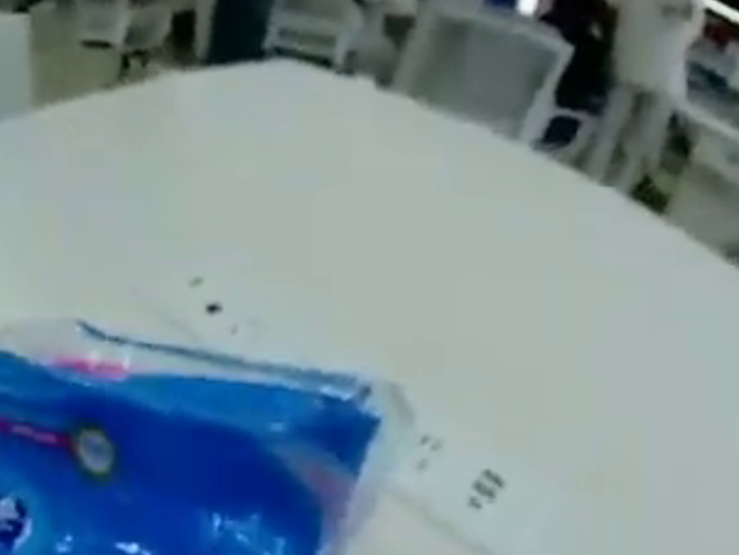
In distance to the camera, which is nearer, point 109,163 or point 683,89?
point 109,163

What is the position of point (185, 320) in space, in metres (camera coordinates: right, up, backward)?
(-0.115, -0.025, -0.312)

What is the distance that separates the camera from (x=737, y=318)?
1.584 ft

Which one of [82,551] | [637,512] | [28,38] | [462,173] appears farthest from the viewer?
[28,38]

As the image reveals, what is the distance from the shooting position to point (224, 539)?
0.409 ft

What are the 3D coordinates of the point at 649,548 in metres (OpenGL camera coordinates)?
(0.162, -0.144, -0.233)

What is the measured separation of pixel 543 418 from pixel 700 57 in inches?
198.46

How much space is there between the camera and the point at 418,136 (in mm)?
683

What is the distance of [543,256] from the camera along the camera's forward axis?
47.3cm

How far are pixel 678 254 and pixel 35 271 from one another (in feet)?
2.228

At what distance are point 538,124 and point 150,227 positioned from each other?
1358mm

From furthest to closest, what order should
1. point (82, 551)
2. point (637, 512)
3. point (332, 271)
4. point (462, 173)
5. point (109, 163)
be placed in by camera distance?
point (462, 173) → point (109, 163) → point (332, 271) → point (637, 512) → point (82, 551)

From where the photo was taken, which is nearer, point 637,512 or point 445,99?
point 637,512

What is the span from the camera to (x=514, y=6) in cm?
278.5

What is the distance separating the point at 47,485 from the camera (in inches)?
5.21

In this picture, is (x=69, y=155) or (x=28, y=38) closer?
(x=69, y=155)

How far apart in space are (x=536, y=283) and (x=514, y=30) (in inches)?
43.09

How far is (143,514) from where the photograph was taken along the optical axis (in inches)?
5.10

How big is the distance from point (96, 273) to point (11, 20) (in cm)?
186.4

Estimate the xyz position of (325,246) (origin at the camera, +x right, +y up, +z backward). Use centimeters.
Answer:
(-3.4, 2.4, -41.1)

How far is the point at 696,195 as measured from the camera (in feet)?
7.377

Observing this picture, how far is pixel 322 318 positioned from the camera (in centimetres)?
33.9

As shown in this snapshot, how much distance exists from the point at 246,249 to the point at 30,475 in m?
0.269
